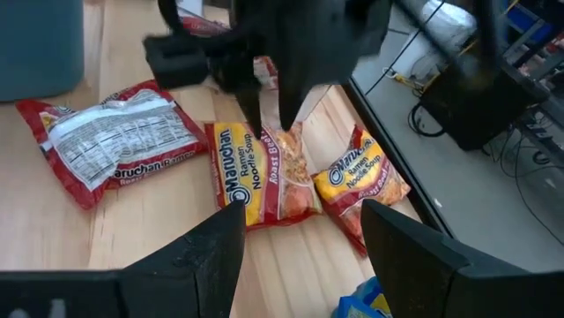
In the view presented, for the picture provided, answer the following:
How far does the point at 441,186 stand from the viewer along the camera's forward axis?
177.8 cm

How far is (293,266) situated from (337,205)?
8.4 centimetres

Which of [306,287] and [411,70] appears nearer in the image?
[306,287]

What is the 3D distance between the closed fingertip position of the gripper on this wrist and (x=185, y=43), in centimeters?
13.3

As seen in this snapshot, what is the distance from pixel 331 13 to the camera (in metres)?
0.148

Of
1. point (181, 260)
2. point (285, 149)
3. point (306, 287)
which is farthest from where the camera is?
point (285, 149)

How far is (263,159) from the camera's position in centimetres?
30.5

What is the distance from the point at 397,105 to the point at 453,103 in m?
0.377

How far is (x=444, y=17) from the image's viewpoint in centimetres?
209.9

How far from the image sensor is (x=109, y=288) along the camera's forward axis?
0.035 meters

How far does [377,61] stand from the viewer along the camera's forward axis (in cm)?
255.1

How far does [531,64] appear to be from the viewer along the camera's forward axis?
81.49 inches

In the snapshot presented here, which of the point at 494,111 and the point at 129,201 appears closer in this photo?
the point at 129,201

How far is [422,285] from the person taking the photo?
0.070 m

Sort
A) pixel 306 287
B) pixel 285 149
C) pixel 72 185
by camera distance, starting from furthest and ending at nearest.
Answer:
pixel 285 149 → pixel 306 287 → pixel 72 185

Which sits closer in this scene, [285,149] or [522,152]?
[285,149]

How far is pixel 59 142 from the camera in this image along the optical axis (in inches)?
9.77

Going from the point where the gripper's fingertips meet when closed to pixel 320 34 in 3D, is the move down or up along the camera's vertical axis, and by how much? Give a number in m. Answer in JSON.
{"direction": "up", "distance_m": 0.086}

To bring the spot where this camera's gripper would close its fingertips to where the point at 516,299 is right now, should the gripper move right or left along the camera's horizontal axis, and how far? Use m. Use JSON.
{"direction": "right", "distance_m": 0.027}

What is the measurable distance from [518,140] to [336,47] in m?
3.068

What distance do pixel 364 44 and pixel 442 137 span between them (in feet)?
7.588

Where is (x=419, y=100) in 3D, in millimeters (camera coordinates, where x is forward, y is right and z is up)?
(2253, 1101, 478)

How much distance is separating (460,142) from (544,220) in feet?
2.435

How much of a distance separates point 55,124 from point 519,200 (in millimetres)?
2587

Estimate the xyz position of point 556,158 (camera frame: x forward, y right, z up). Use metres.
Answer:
(2.066, 2.009, 0.017)

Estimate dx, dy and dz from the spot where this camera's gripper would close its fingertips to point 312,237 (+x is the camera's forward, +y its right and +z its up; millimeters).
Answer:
(211, 25, -67)

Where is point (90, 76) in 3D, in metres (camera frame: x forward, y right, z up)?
(0.349, -0.234, 0.104)
